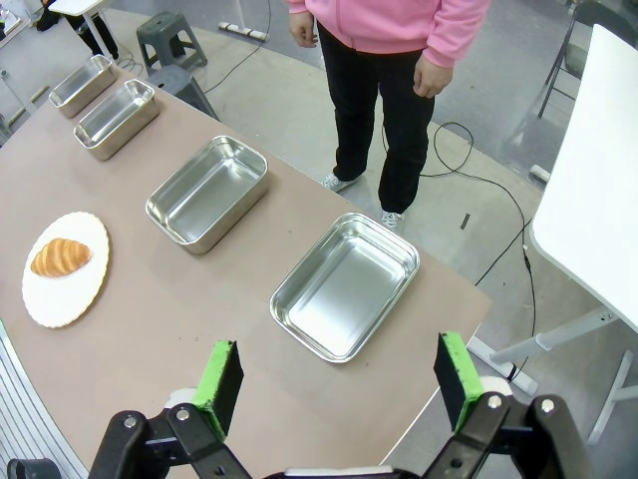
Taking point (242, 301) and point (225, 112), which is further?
point (225, 112)

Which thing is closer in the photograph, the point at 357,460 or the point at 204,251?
the point at 357,460

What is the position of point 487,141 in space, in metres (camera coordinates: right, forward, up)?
(0.906, 1.736, 0.566)

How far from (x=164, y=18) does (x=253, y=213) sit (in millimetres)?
2088

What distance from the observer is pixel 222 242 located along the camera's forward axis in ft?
1.775

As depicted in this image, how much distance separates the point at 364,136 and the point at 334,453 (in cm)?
119.0

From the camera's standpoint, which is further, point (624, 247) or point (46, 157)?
point (46, 157)

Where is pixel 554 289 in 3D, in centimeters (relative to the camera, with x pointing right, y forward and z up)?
(104.9, 135.9, -19.4)

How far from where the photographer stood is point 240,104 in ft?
6.455

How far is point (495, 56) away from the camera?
6.790ft

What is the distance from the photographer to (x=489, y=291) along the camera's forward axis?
54.66 inches

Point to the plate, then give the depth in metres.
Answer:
(61, 302), 0.504 metres

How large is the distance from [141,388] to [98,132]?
0.565 m

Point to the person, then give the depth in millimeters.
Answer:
(388, 59), 806 millimeters

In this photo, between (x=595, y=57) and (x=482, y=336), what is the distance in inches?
43.74

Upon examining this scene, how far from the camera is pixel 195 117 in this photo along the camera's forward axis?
66.6 cm

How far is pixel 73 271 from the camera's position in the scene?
52.8cm

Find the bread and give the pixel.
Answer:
[61, 256]

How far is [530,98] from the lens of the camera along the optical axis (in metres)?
1.882

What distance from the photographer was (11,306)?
0.515 metres
